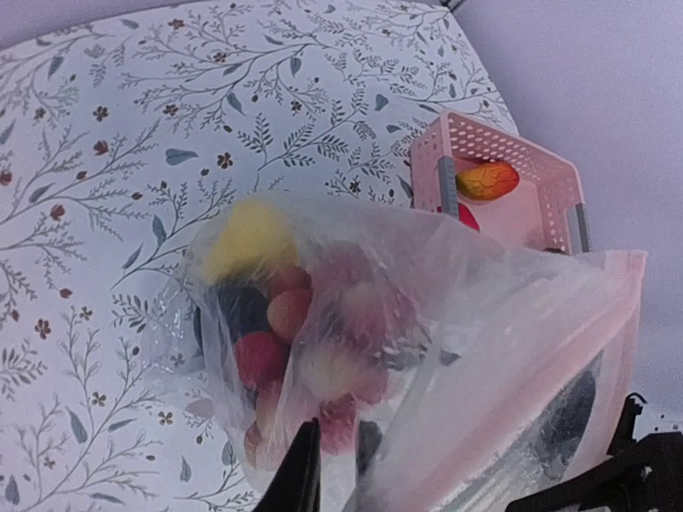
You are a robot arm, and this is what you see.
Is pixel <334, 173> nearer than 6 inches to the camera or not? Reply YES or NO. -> NO
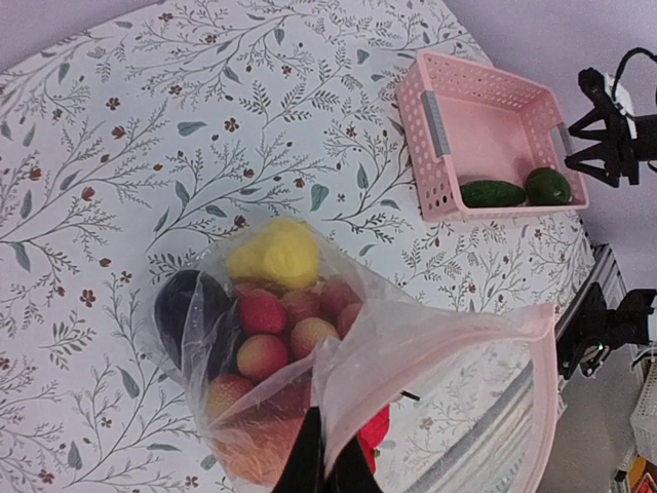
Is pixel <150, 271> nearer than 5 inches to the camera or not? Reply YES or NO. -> NO
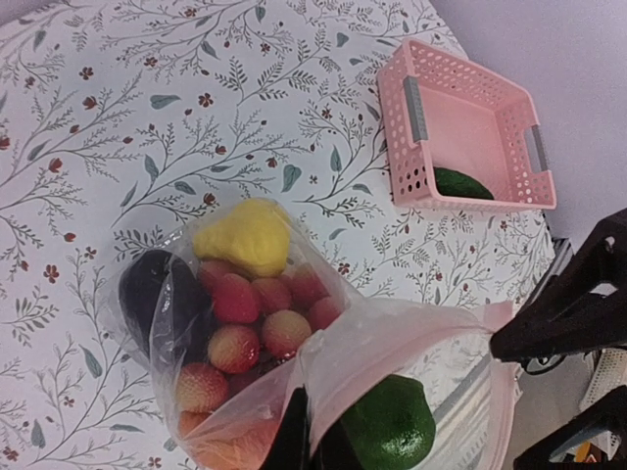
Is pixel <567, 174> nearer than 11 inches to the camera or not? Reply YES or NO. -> NO
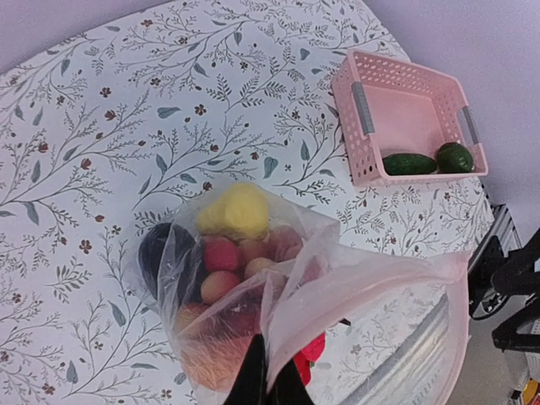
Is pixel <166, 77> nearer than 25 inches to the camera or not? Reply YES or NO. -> YES
